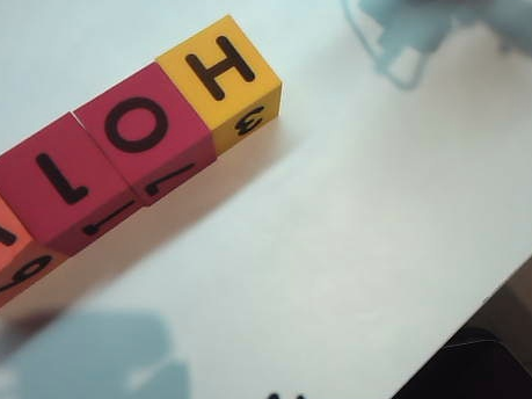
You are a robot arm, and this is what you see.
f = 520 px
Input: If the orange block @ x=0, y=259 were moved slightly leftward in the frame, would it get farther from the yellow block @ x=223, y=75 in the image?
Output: yes
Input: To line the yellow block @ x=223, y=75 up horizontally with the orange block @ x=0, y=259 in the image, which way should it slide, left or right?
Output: left
